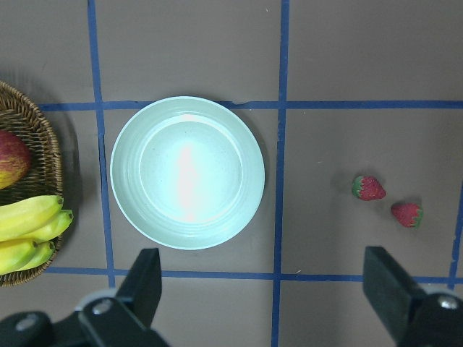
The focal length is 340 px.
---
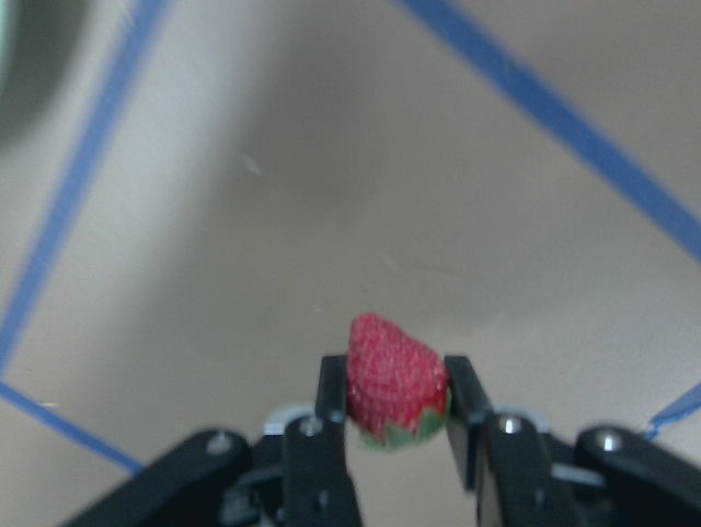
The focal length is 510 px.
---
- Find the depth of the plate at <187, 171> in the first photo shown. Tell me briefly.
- About 44.2 centimetres from the camera.
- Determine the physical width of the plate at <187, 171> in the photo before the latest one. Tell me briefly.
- I'd estimate 19.5 centimetres.
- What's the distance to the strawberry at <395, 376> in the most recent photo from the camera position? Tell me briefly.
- Depth: 13.4 centimetres.
